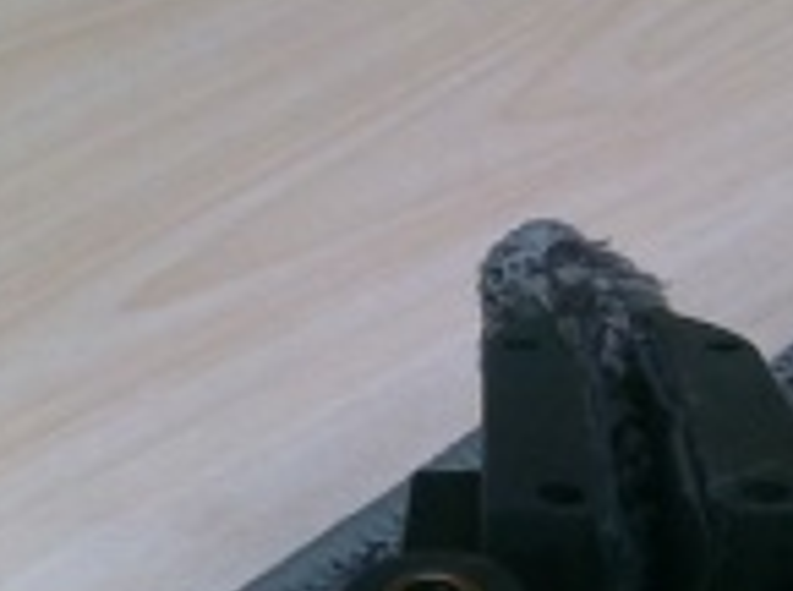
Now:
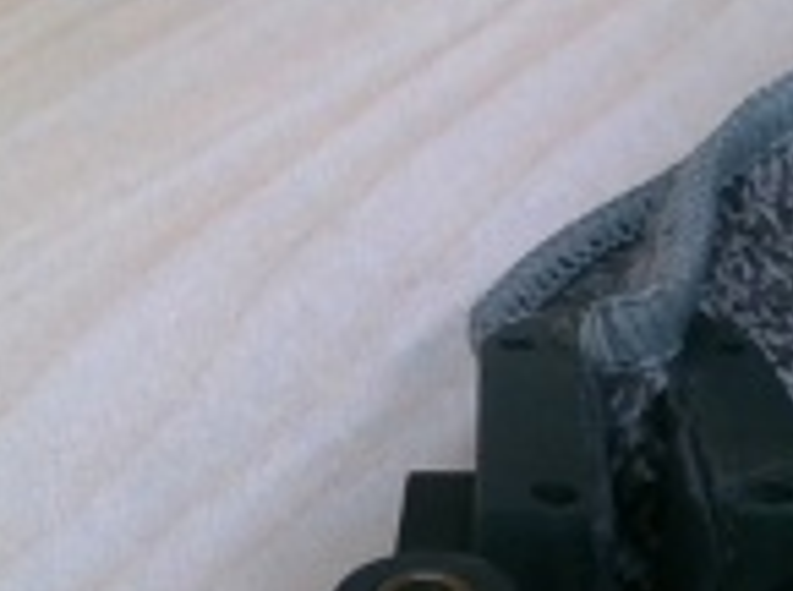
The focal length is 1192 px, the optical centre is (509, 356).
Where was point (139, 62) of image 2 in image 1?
[113, 524]
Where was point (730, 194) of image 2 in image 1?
out of view
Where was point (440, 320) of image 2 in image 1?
out of view
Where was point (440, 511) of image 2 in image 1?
on the gripper
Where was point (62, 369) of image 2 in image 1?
out of view
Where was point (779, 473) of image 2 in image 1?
on the gripper
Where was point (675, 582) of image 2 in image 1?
on the gripper
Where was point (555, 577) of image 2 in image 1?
on the gripper
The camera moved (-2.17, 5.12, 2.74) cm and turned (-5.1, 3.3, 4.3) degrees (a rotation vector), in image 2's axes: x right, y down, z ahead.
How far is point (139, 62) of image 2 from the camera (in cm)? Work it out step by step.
Match in image 1: (113, 524)
Lens distortion: small
With the camera's turn undone = (113, 524) rotated by (5.1, -3.3, -4.3) degrees = (50, 451)
Parallax in y = 451 - 62 = 389 px
Pixels from centre = 451 - 356 = 95 px
Depth = (focal length · move down - pixels from centre · move ahead) / parallax = (1192 · 5.12 - 95 · 2.74) / 389 = (6103.04 - 260.3) / 389 = 5842.74 / 389 = 15.0 cm
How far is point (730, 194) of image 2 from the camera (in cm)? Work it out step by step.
Match in image 1: out of view, so can't triangulate
Depth by eye ≈ 11.5 cm
